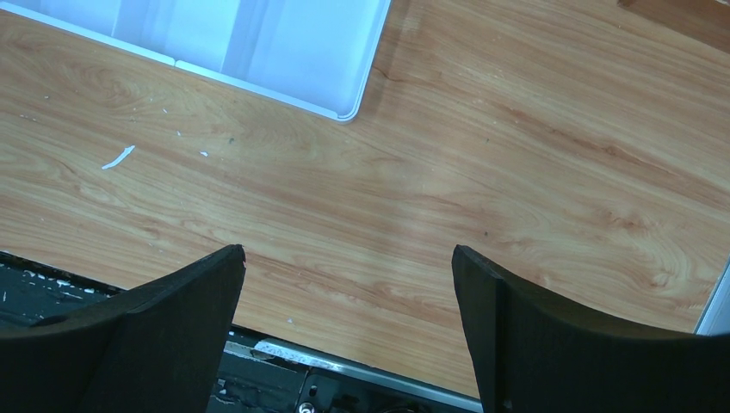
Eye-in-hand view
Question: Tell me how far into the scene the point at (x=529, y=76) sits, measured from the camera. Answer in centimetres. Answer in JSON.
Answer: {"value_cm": 31}

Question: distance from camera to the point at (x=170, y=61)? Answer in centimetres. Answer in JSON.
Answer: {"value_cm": 26}

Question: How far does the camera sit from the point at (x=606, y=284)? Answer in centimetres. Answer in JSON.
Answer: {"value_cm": 34}

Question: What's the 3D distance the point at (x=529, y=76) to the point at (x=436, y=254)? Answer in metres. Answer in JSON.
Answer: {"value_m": 0.17}

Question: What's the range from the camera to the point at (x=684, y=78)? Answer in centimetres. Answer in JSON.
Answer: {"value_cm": 32}

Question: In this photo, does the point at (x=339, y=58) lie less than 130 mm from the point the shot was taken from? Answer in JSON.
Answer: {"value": false}

